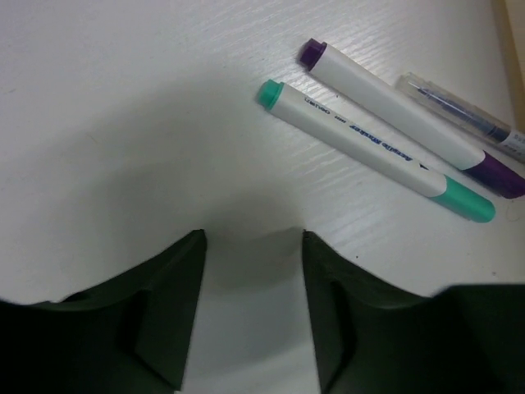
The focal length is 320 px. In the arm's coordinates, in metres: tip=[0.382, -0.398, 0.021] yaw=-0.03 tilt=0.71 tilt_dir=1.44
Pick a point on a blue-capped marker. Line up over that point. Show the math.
Blue-capped marker: pixel (283, 100)
Where the gripper would land: (250, 236)
Offset right in the picture: about 0.014 m
Offset up in the picture: about 0.060 m
Picture right, in the arm's axes = (cos(yaw), sin(yaw)) = (cos(-0.03), sin(-0.03)) = (1.000, -0.030)
Picture up, in the arm's axes = (-sin(yaw), cos(yaw)) = (0.030, 1.000)
Move = offset right * picture right + offset up * picture up = 0.014 * (1.000, -0.030) + 0.060 * (0.030, 1.000) = (0.016, 0.060) m
Target = tip + move = (0.382, -0.398) + (0.016, 0.060) = (0.398, -0.338) m
Distance to move = sqrt(0.016^2 + 0.060^2) = 0.062 m
Lined up before moving (within 0.02 m)? 0.062 >= 0.02, so no
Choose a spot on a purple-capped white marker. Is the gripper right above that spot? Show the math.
Purple-capped white marker: pixel (329, 65)
Where the gripper would land: (250, 236)
Offset right in the picture: about 0.034 m
Offset up in the picture: about 0.075 m
Picture right, in the arm's axes = (cos(yaw), sin(yaw)) = (cos(-0.03), sin(-0.03)) = (1.000, -0.030)
Picture up, in the arm's axes = (-sin(yaw), cos(yaw)) = (0.030, 1.000)
Move = offset right * picture right + offset up * picture up = 0.034 * (1.000, -0.030) + 0.075 * (0.030, 1.000) = (0.036, 0.074) m
Target = tip + move = (0.382, -0.398) + (0.036, 0.074) = (0.418, -0.324) m
Distance to move = sqrt(0.036^2 + 0.074^2) = 0.082 m
Lined up (within 0.02 m)? 0.082 >= 0.02, so no
